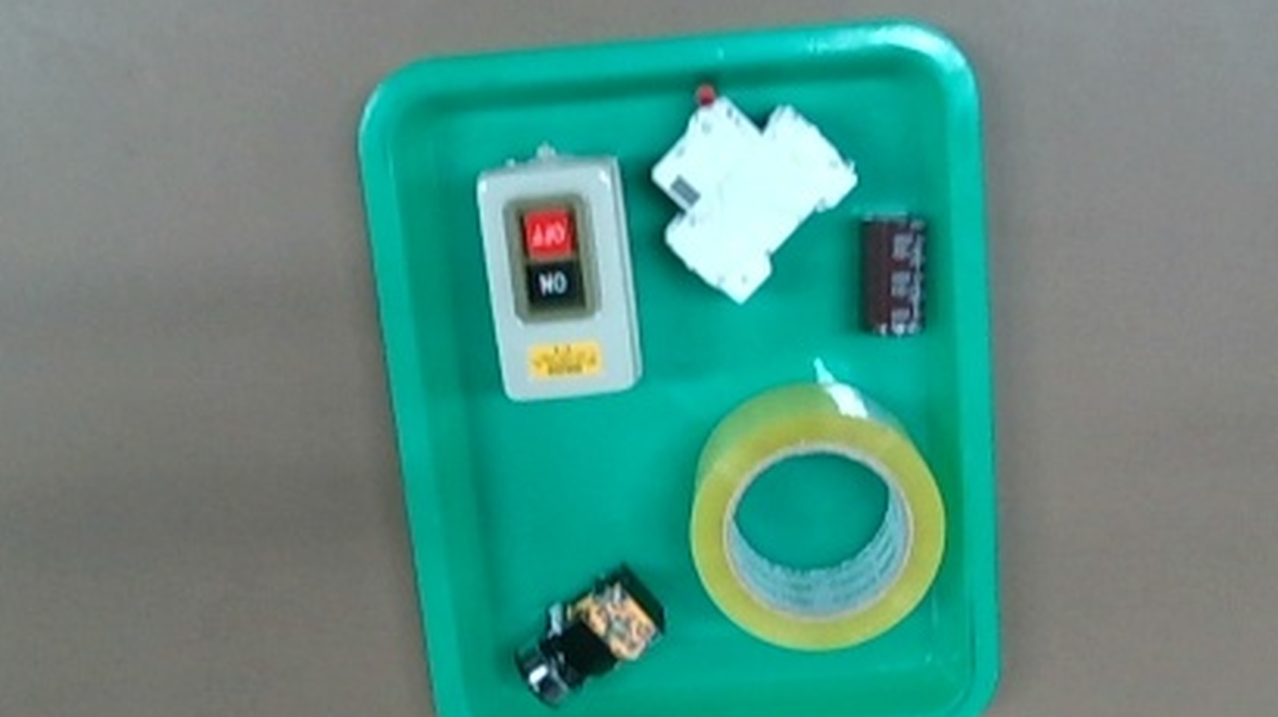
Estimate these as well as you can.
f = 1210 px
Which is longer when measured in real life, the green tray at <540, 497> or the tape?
The green tray
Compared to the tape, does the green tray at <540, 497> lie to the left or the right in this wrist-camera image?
Left
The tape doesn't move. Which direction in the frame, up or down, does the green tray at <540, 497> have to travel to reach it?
Down
